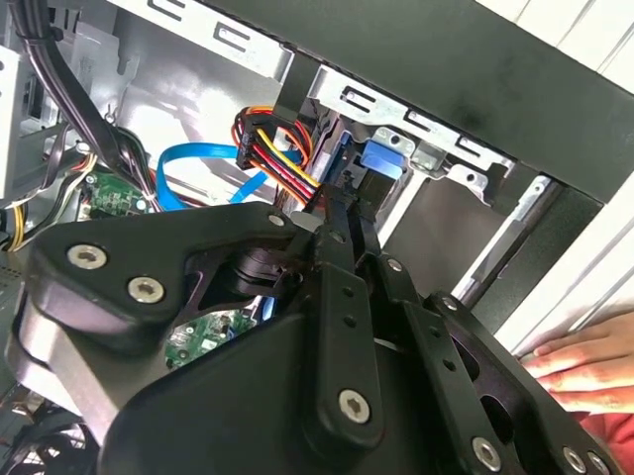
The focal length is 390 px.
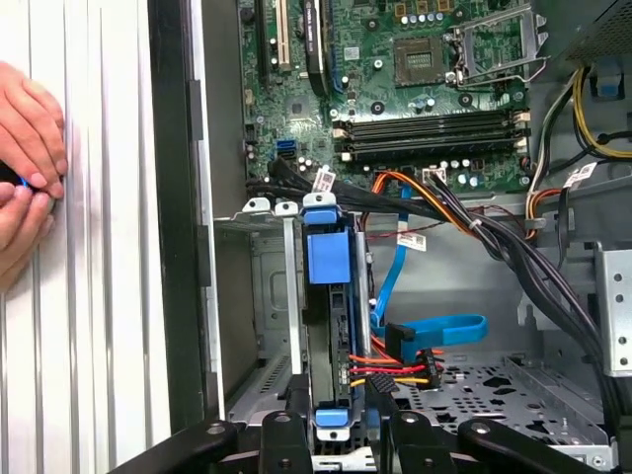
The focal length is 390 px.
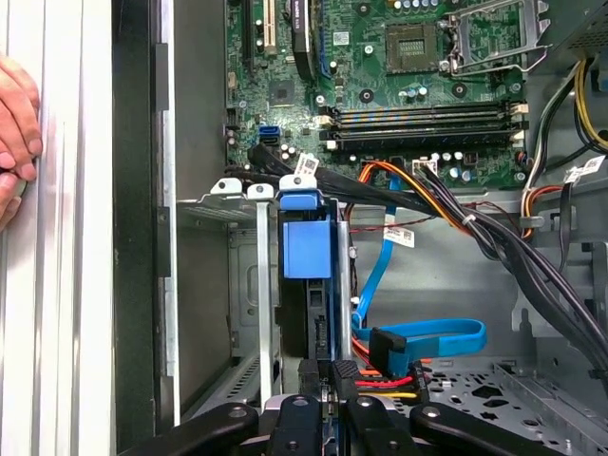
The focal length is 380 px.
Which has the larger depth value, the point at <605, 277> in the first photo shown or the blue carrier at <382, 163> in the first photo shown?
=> The point at <605, 277> in the first photo shown.
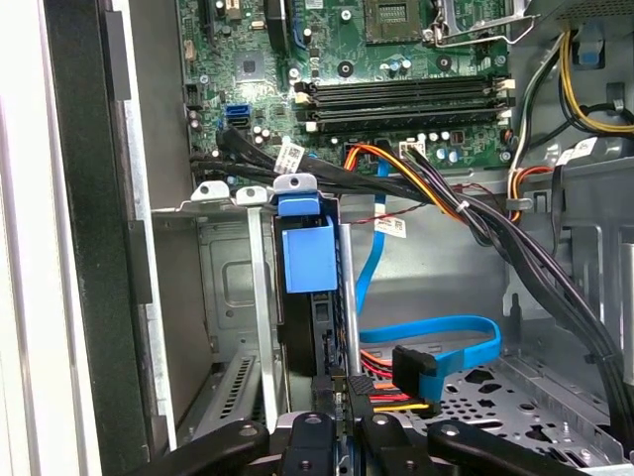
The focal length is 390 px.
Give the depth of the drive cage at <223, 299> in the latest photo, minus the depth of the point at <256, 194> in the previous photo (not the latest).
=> 14.0 centimeters.
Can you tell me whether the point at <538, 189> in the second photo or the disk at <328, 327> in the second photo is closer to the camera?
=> The disk at <328, 327> in the second photo.
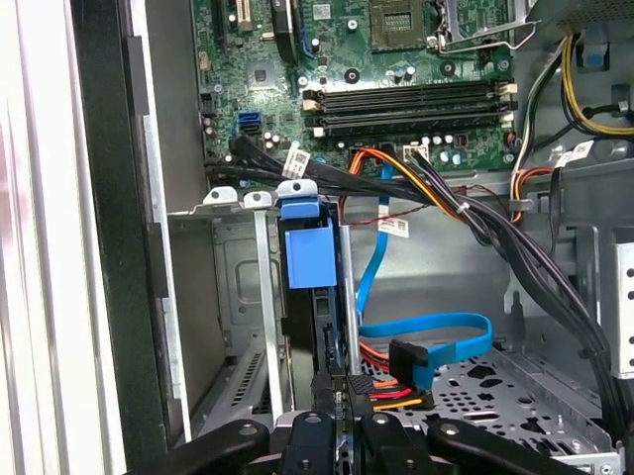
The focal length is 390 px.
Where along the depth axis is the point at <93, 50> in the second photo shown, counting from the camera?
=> Roughly 40.4 centimeters.
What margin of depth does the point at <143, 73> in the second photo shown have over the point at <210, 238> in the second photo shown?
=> Roughly 19.1 centimeters.
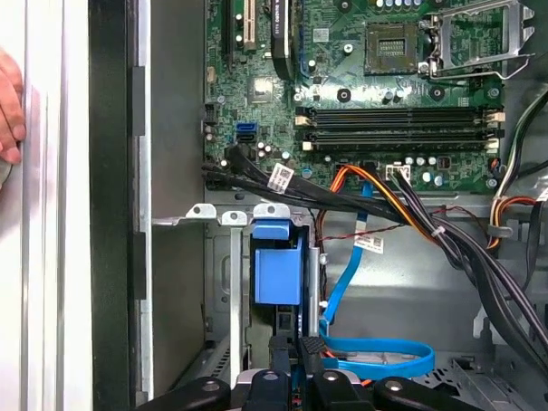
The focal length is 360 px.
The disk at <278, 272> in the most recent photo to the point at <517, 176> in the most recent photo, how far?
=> Roughly 23.9 centimeters.
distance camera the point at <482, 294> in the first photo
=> Roughly 17.2 centimeters.
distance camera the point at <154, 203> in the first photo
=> Roughly 25.8 centimeters.
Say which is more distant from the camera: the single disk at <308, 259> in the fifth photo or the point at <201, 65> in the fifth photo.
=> The point at <201, 65> in the fifth photo.
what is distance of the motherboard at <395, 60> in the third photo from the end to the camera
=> Roughly 29.6 centimeters.
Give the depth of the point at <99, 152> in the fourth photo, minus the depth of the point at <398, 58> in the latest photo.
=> -15.9 centimeters.
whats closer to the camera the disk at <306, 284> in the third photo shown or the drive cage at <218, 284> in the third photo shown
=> The disk.
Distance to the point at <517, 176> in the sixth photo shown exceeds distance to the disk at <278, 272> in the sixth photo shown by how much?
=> Roughly 12.2 centimeters.
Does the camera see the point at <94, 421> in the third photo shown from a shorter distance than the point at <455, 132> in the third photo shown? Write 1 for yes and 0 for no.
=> 0
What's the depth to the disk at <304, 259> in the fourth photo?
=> Roughly 16.2 centimeters.
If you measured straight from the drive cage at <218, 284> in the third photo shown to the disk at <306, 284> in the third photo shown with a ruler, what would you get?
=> Roughly 14.4 centimeters.
